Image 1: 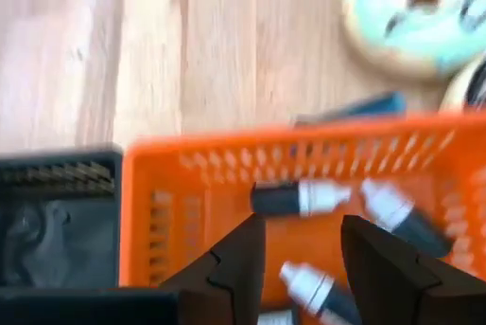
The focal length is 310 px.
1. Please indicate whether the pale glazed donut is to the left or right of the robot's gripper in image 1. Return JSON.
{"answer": "right"}
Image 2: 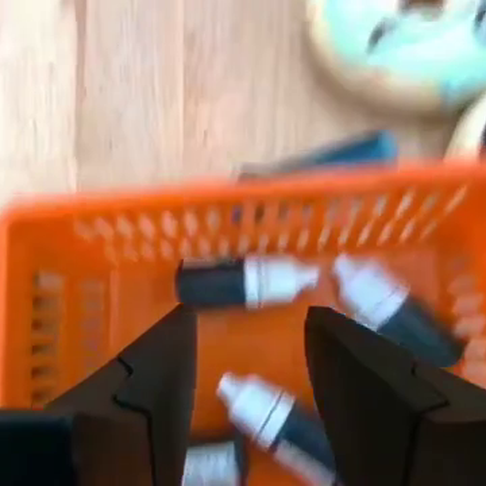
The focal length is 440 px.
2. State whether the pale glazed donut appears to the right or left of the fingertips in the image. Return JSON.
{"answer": "right"}
